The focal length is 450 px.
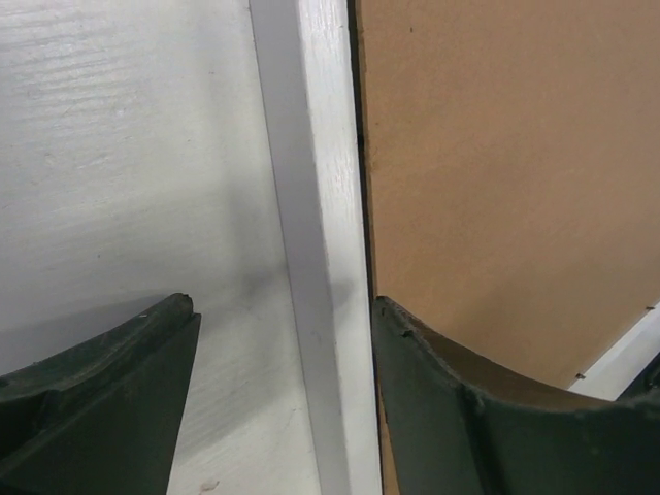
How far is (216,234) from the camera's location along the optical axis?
15.0 cm

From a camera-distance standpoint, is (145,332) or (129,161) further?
(129,161)

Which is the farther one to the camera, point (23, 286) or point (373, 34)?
point (373, 34)

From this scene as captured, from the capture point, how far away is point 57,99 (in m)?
0.111

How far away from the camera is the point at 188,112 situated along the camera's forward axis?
134mm

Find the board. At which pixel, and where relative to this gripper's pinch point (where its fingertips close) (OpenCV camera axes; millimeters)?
(531, 155), offset (110, -62, 66)

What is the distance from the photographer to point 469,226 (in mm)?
195

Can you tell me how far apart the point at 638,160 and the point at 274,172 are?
0.275 meters

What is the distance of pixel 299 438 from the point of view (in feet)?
0.666

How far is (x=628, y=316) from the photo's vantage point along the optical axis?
0.405m

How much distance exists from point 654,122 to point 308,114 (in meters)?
0.290

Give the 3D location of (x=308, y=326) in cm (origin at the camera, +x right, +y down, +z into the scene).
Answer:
(-0.9, 3.1, 17.5)

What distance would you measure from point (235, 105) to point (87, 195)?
5.4 centimetres

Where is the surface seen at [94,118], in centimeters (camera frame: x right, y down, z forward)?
(-6.5, -3.6, 11.8)

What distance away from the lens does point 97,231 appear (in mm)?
125

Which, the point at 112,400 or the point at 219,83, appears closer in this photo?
the point at 112,400

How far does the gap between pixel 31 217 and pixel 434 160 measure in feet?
0.435

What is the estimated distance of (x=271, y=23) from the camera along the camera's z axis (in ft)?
0.438

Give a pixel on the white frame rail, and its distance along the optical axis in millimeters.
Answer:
(325, 206), 146 millimeters
